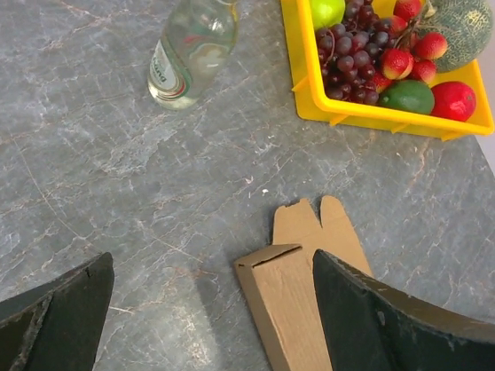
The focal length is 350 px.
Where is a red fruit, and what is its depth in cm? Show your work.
Pixel: (454, 97)
Opposite edges: (453, 82), (453, 119)
Size in the image = 119 - 82 = 37 px
Real size ≈ 5.9 cm
Depth = focal length · real size / size in the image = 350 · 5.9 / 37 = 55.8 cm
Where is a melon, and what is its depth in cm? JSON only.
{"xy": [464, 21], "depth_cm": 51.4}
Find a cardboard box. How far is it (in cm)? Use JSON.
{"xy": [275, 274], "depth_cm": 31.2}
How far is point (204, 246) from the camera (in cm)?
38.6
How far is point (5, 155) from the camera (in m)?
0.33
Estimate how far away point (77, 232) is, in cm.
33.6
